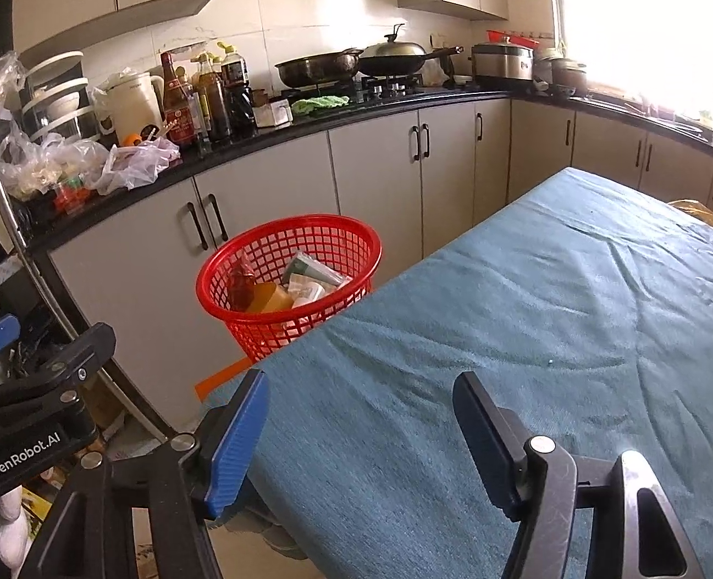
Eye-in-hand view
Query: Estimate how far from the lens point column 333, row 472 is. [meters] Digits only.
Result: 0.174
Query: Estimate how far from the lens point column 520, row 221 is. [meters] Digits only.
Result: 0.381
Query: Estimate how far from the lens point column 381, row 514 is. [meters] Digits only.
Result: 0.151
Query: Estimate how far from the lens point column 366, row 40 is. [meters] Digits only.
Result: 1.354
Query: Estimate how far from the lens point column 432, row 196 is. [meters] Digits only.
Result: 1.304
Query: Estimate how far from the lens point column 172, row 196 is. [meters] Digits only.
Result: 0.666
